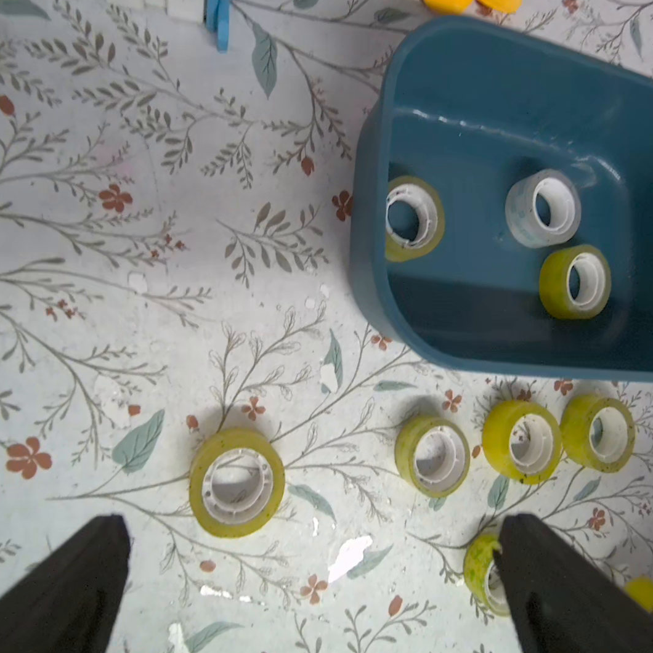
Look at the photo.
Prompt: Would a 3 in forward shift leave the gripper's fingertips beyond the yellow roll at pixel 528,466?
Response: No.

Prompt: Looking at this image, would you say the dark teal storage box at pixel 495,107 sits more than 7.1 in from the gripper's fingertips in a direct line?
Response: Yes.

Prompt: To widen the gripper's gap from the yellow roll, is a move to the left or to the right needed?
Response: left

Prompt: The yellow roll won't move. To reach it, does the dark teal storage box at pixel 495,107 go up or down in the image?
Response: down

